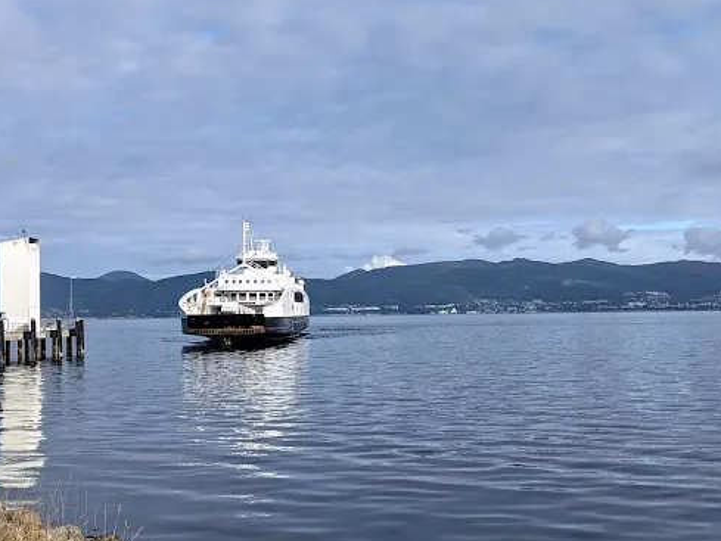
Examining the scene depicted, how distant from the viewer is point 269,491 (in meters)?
15.9

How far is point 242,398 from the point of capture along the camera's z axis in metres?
34.2

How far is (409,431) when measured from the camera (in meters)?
23.3

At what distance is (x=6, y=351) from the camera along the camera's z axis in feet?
175

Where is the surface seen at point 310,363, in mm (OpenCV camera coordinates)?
(-2971, 5531, 54642)

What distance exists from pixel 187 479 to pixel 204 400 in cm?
1700

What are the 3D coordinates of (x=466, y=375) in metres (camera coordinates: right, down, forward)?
(4.93, 4.87, 42.43)

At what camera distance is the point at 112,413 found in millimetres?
29747

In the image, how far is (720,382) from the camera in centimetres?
3548

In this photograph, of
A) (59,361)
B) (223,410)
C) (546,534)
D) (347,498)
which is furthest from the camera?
(59,361)

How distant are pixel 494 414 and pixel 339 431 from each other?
194 inches

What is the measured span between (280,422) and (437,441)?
254 inches

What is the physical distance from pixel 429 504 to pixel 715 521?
4299 millimetres

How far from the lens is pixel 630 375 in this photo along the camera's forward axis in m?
40.4

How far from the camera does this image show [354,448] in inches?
812

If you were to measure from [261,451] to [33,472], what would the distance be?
189 inches

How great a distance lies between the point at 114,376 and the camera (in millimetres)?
47850

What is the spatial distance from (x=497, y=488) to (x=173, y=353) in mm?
60997

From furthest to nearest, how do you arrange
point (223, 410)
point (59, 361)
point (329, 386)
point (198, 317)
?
point (198, 317) → point (59, 361) → point (329, 386) → point (223, 410)

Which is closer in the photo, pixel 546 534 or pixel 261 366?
pixel 546 534

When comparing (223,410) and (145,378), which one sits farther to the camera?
(145,378)

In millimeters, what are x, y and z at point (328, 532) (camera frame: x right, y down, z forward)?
(-456, 3706, 12971)

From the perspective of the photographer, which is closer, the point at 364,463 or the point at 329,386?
the point at 364,463
